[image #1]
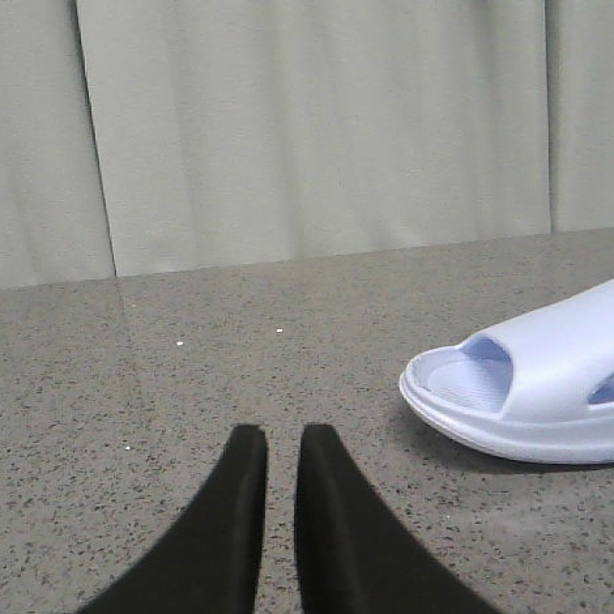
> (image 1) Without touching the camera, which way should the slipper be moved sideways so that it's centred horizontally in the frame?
left
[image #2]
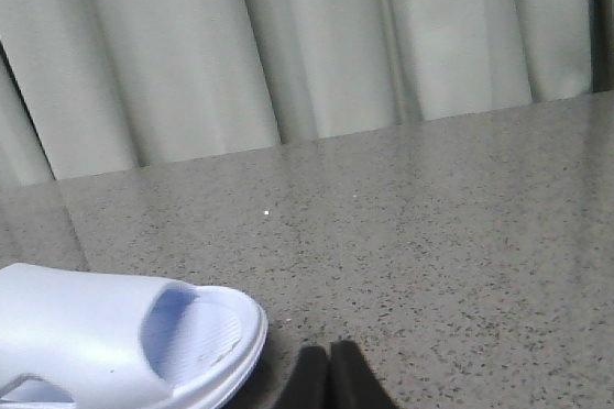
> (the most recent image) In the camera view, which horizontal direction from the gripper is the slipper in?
left
